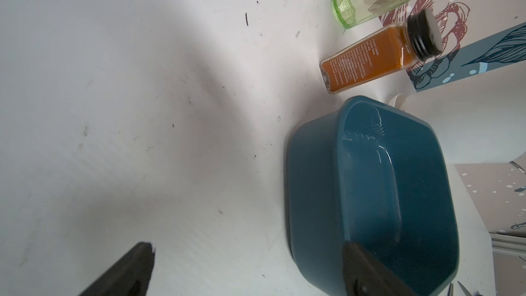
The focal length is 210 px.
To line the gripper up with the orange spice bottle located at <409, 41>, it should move 5.9in right and 2.9in up.
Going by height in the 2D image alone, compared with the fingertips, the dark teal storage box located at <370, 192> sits higher.
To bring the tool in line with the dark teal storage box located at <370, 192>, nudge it right.
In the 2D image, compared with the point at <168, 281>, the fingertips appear higher.
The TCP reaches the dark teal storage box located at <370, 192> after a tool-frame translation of 6.1in right, 3.6in down and 5.4in forward.
